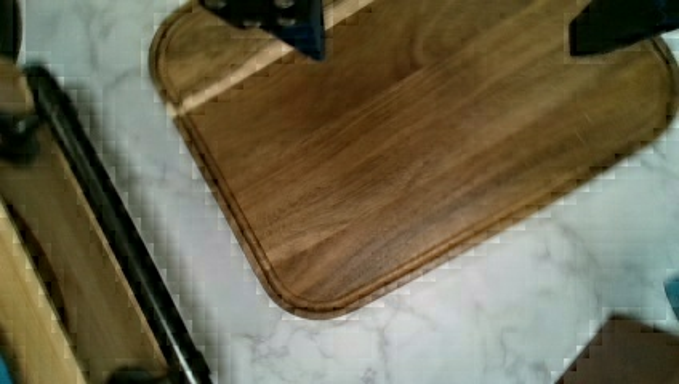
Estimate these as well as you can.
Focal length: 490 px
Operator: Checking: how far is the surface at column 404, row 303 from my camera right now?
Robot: Roughly 42.1 centimetres.
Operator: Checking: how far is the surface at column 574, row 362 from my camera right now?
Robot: Roughly 40.4 centimetres.
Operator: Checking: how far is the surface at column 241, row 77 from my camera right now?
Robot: Roughly 43.6 centimetres.
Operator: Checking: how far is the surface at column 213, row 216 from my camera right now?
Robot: Roughly 44.1 centimetres.
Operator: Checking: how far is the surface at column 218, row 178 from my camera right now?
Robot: Roughly 43.0 centimetres.
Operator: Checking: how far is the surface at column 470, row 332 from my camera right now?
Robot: Roughly 41.4 centimetres.
